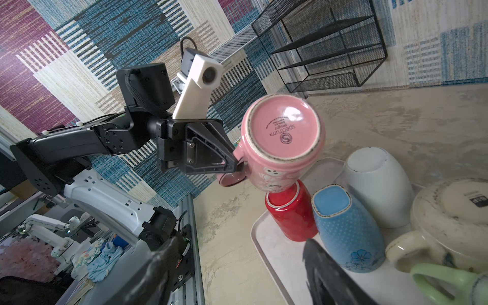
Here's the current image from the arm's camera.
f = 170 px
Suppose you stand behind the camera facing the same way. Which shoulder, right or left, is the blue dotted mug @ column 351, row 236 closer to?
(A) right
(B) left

A

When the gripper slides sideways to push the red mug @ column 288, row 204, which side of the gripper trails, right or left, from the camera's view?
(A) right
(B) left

B

